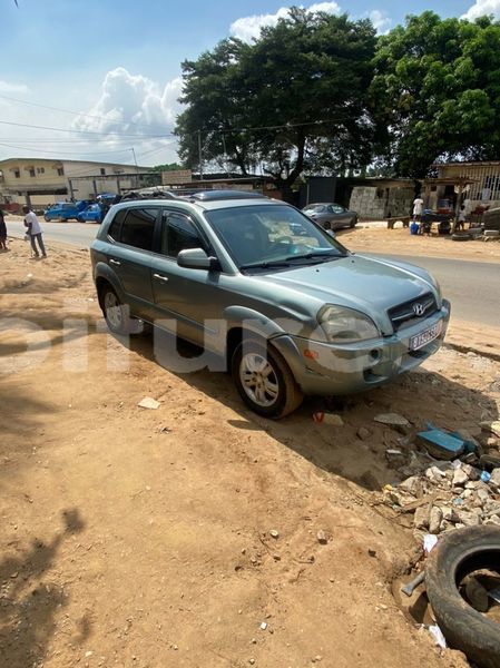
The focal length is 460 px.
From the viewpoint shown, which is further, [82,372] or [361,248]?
[361,248]

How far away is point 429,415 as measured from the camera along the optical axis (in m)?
3.96

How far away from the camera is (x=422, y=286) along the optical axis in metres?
3.92

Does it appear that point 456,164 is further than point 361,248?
Yes

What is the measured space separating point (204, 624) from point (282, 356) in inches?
74.2

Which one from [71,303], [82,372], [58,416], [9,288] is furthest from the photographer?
[9,288]

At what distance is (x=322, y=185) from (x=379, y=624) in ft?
108

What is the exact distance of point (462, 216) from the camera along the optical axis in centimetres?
2016

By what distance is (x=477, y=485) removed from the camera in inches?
122

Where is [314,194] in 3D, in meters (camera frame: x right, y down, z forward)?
(4.62, -10.00, 32.94)

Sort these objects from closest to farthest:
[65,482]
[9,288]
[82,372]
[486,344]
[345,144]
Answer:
[65,482]
[82,372]
[486,344]
[9,288]
[345,144]

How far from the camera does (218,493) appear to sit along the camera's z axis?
2.96 meters

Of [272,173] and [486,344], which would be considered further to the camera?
[272,173]

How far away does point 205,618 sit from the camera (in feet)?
6.93

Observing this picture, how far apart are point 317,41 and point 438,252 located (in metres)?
21.6

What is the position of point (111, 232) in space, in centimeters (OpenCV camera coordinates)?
(-174, -128, 580)

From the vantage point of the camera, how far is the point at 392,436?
366cm

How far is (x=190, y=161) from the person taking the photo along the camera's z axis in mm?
39250

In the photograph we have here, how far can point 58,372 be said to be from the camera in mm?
4781

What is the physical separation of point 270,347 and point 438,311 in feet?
5.17

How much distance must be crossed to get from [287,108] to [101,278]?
2848cm

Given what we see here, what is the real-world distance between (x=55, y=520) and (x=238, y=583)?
1174 millimetres

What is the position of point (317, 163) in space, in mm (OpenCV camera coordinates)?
(5230, -13161, 35438)
